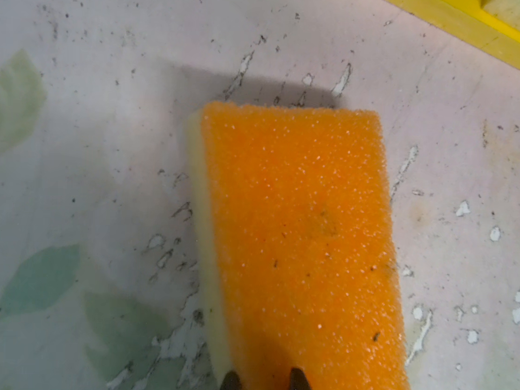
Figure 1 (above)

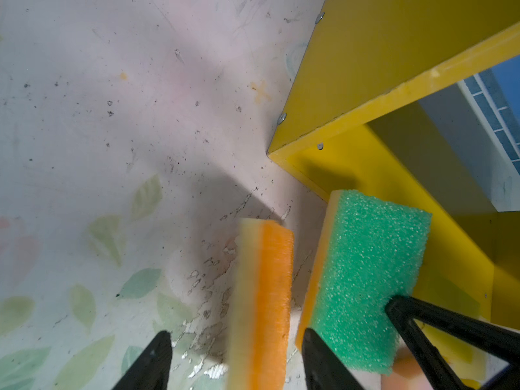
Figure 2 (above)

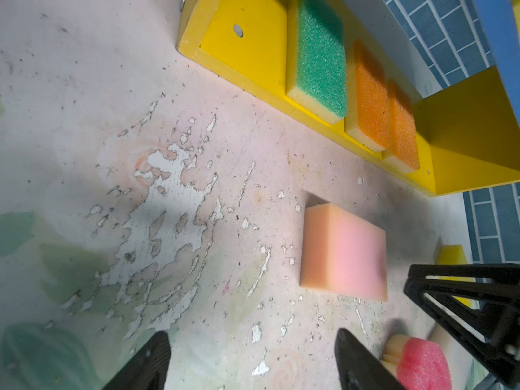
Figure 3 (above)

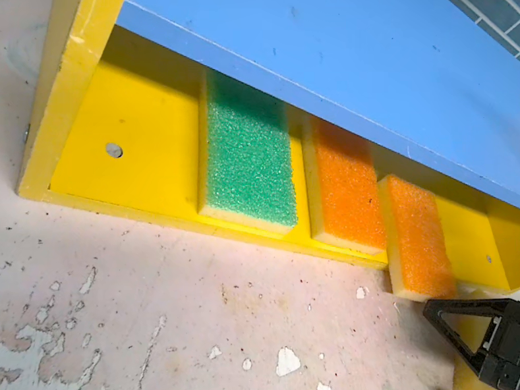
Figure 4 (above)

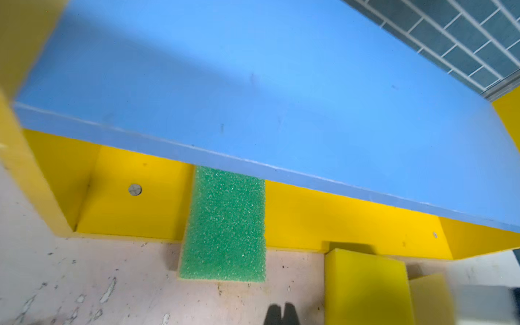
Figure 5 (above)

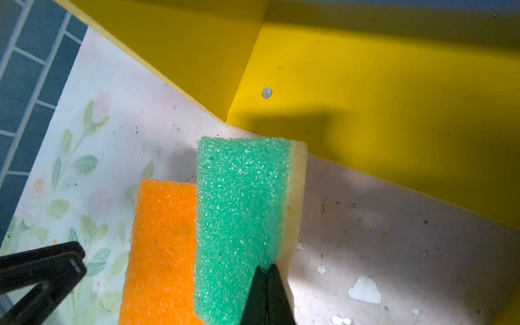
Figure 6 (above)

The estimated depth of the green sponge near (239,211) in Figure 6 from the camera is 3.6 in.
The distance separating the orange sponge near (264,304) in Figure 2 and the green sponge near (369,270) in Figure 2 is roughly 2.7 in.
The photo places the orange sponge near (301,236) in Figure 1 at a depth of 3.8 in.
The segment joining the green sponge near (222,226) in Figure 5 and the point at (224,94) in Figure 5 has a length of 4.7 in.
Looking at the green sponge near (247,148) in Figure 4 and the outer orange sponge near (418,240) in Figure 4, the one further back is the outer orange sponge.
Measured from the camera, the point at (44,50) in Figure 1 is 4.2 in away.
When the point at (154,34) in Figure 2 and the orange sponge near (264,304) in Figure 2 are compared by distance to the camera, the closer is the orange sponge near (264,304) in Figure 2.
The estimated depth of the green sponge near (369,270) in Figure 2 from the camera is 5.6 in.
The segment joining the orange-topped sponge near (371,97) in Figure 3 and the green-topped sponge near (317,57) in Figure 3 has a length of 4.0 in.
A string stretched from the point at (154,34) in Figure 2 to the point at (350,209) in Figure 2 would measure 7.2 in.
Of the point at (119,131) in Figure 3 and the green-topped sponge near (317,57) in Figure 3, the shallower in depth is the point at (119,131) in Figure 3.
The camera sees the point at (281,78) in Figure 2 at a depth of 9.0 in.
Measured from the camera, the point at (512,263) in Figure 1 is 6.2 in away.
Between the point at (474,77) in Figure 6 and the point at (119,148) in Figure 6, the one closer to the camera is the point at (474,77) in Figure 6.
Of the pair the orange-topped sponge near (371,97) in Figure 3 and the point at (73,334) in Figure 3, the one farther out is the orange-topped sponge near (371,97) in Figure 3.
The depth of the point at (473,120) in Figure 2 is 19.4 in.
